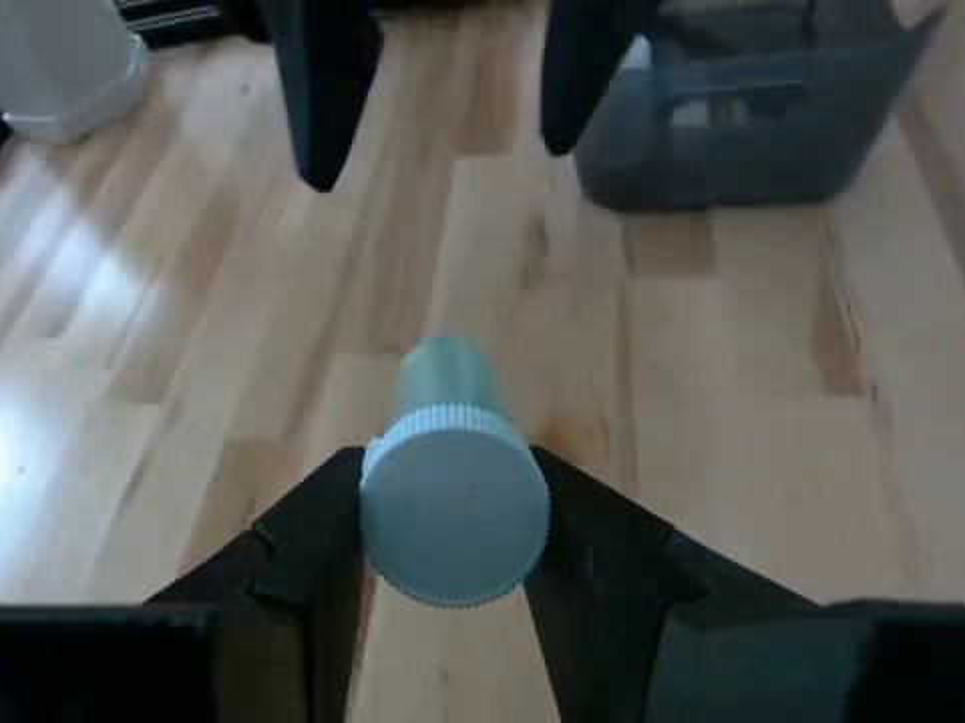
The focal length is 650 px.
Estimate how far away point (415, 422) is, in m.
0.09
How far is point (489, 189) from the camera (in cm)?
36.9
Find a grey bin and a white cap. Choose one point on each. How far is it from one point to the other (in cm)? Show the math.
Grey bin: pixel (738, 117), depth ≈ 27.2 cm
White cap: pixel (453, 480), depth ≈ 8.7 cm
Gap across the image ≈ 18.4 cm
Depth gap = 27.2 − 8.7 = 18.5 cm
Straight-line distance = √(gap across the image² + depth gap²) = √(18.4² + 18.5²) = 26.1 cm
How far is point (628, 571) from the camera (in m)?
0.07
